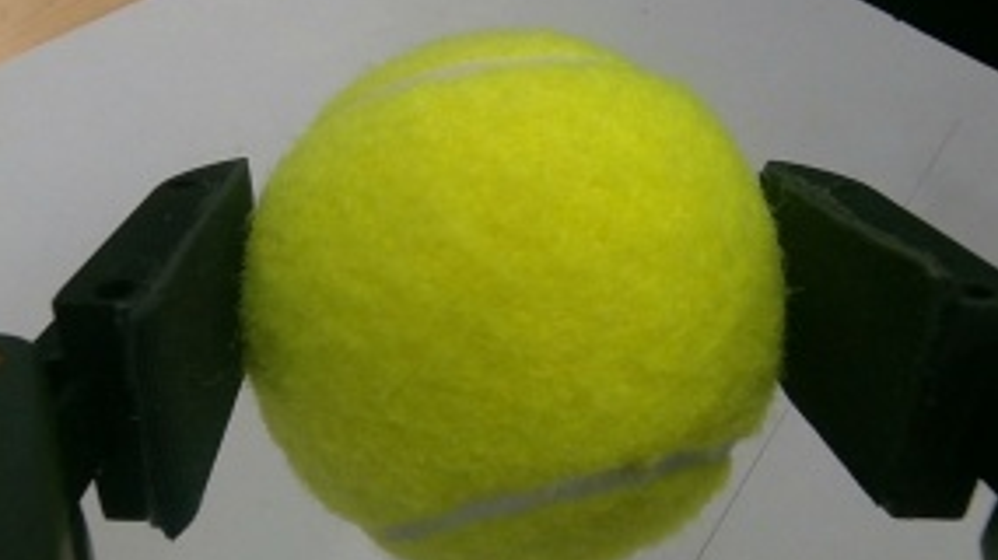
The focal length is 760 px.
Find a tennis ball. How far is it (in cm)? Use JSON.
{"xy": [513, 299], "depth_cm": 8.0}
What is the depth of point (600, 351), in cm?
8.0
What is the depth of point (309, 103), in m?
0.300
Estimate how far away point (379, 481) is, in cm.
8.9
